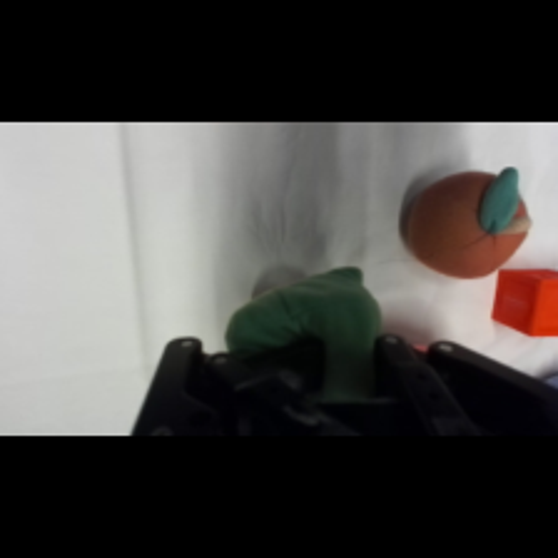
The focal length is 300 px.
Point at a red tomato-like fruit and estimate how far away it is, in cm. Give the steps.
Location: (464, 225)
Edges: (425, 190), (504, 262)
Size in pixels = √((504 - 425)² + (262 - 190)²) = 107 px
True size ≈ 9.1 cm
Depth = focal length × true size / size in pixels = 300 × 9.1 / 107 = 25.5 cm
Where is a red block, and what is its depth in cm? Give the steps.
Location: (526, 300)
Edges: (524, 270), (524, 332)
Size in pixels = 332 - 270 = 62 px
True size ≈ 6.1 cm
Depth = focal length × true size / size in pixels = 300 × 6.1 / 62 = 29.5 cm
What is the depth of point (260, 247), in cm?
30.9
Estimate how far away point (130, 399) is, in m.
0.343
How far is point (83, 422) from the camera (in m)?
0.347
